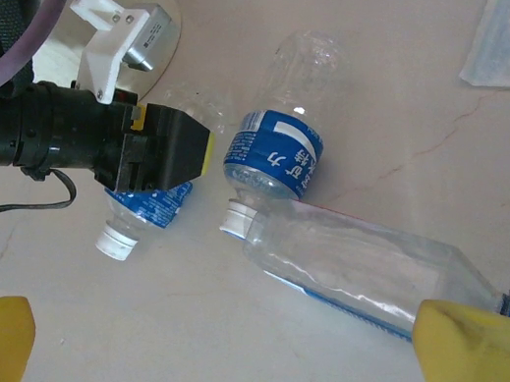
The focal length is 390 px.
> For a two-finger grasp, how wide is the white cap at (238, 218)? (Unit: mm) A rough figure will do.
About 18 millimeters.
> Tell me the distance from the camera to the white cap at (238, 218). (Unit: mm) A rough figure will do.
About 266 millimeters.
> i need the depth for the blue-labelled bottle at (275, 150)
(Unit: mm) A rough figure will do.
About 257 millimeters.
